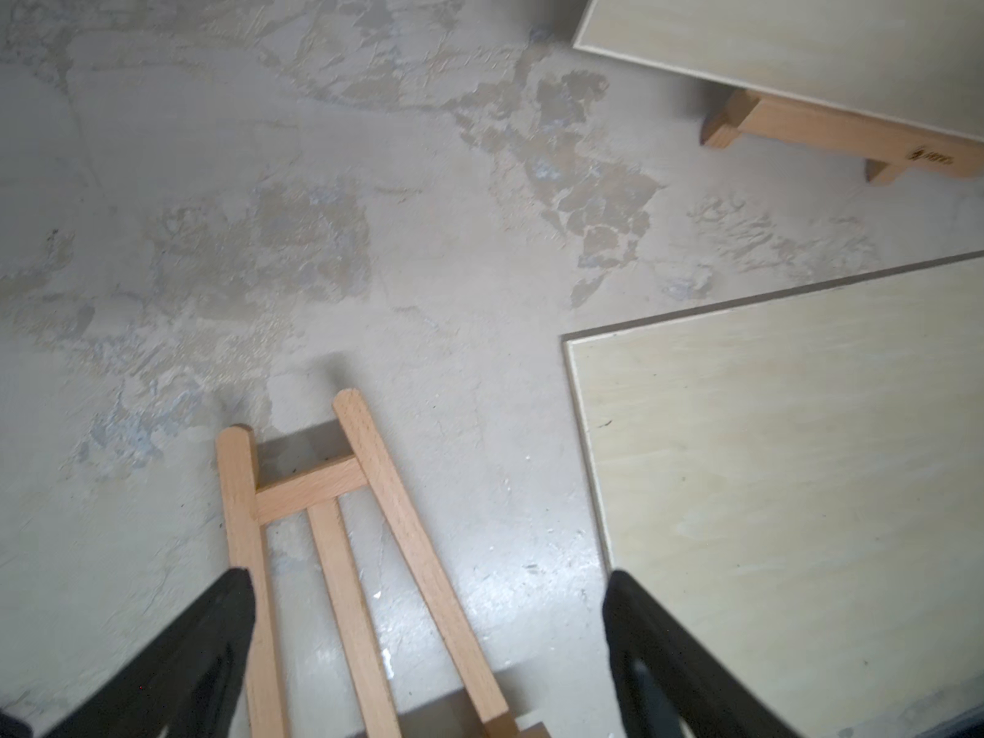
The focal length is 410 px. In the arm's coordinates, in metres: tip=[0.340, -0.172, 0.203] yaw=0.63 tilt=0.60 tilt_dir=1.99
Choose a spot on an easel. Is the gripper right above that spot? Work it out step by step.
Easel: pixel (310, 490)
Spot straight below the gripper: (396, 480)
Offset right in the image ≈ -0.051 m
Offset up in the image ≈ -0.004 m
Image right, in the arm's axes = (cos(yaw), sin(yaw)) = (cos(0.63), sin(0.63)) = (0.808, 0.589)
Image up, in the arm's axes = (-sin(yaw), cos(yaw)) = (-0.589, 0.808)
Move = offset right × image right + offset up × image up = -0.051 × (0.808, 0.589) + (-0.004) × (-0.589, 0.808) = (-0.039, -0.033) m
New position = tip + move = (0.340, -0.172) + (-0.039, -0.033) = (0.301, -0.205) m
Length of the move = √((-0.039)² + (-0.033)²) = 0.051 m
Lined up (within 0.02 m)? 0.051 ≥ 0.02, so no
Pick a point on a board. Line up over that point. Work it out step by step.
Board: pixel (815, 432)
Spot straight below the gripper: (396, 480)
Offset right in the image ≈ 0.323 m
Offset up in the image ≈ 0.022 m
Image right, in the arm's axes = (cos(yaw), sin(yaw)) = (cos(0.63), sin(0.63)) = (0.808, 0.589)
Image up, in the arm's axes = (-sin(yaw), cos(yaw)) = (-0.589, 0.808)
Move = offset right × image right + offset up × image up = 0.323 × (0.808, 0.589) + 0.022 × (-0.589, 0.808) = (0.248, 0.208) m
New position = tip + move = (0.340, -0.172) + (0.248, 0.208) = (0.588, 0.036) m
Length of the move = √(0.248² + 0.208²) = 0.324 m
Lined up to begin with (within 0.02 m)? 0.324 ≥ 0.02, so no
